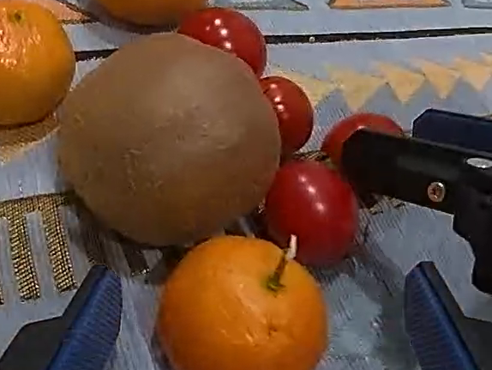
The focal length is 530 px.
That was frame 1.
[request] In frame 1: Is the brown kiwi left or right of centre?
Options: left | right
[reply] left
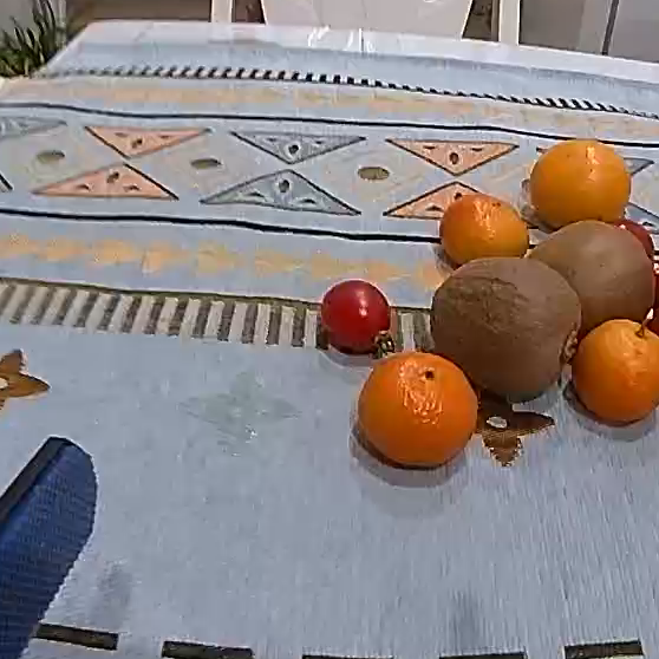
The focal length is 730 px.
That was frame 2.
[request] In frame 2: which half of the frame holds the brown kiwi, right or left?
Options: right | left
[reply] right
